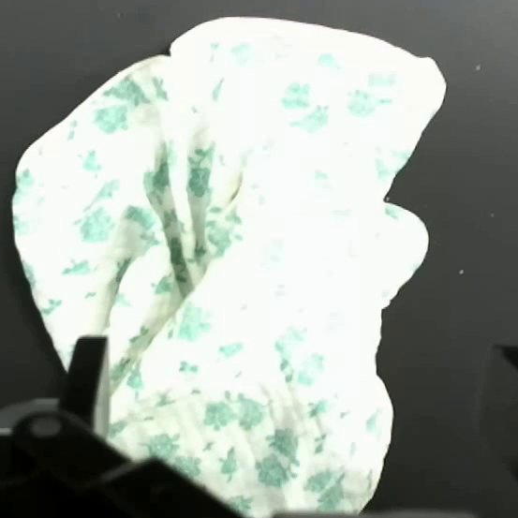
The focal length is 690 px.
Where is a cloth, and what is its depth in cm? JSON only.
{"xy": [216, 244], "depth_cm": 26.0}
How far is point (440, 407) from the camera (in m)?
0.349
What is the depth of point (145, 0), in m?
0.267
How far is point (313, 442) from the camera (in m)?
0.277
